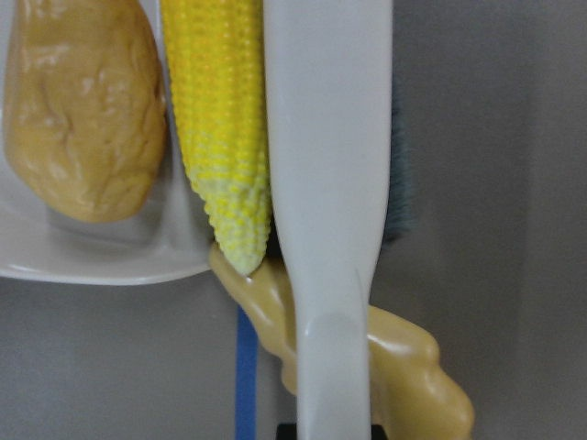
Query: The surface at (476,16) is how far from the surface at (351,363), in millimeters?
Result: around 139 mm
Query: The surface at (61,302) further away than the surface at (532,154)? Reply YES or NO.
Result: YES
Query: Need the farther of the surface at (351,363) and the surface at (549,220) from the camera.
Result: the surface at (549,220)
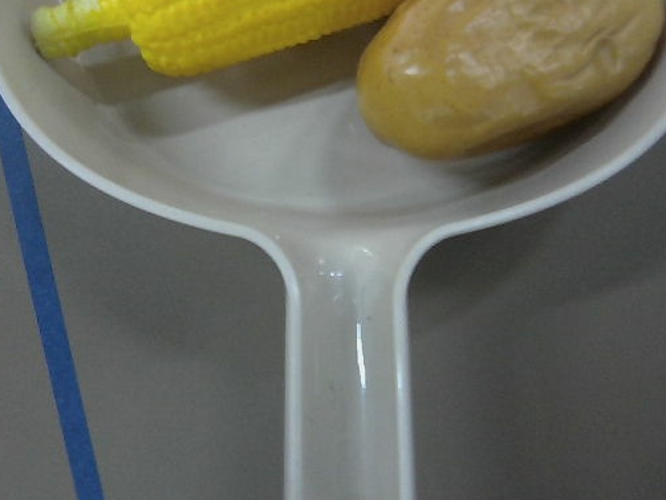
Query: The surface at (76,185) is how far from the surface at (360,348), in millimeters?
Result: around 130 mm
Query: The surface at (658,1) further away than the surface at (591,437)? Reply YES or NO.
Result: NO
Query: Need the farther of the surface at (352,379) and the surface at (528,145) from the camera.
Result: the surface at (528,145)
